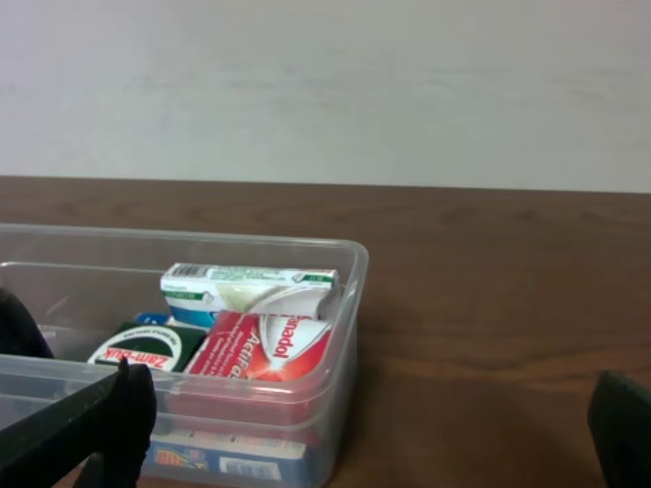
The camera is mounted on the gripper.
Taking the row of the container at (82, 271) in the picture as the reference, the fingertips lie below it.
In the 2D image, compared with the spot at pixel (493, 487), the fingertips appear higher.
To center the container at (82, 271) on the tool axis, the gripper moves 22.6 centimetres left and 9.0 centimetres down.
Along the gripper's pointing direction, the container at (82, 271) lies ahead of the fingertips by 22.4 centimetres.
